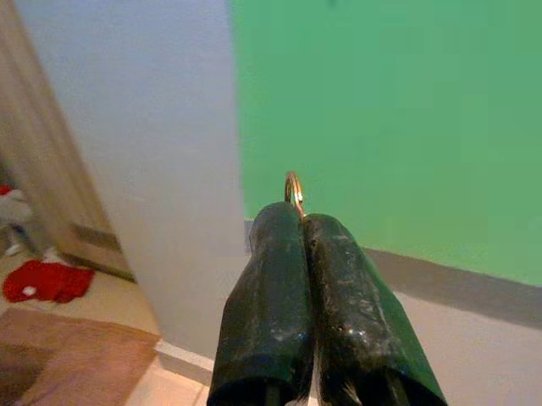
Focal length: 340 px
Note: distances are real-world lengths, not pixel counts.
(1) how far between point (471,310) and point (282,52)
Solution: 34.8 centimeters.
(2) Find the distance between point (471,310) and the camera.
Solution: 38.5 centimeters.
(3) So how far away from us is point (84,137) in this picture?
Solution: 45.6 centimeters.
